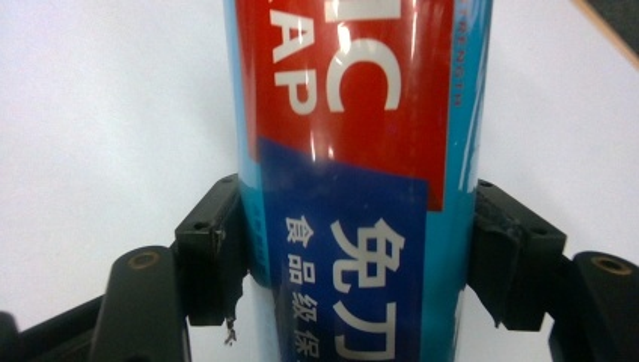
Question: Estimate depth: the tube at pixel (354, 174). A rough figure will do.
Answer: 6 centimeters

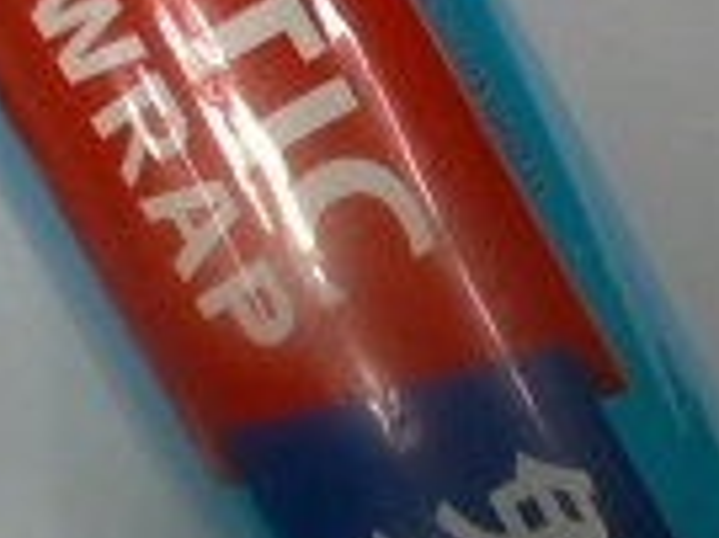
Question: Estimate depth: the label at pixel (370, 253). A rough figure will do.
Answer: 10 centimeters

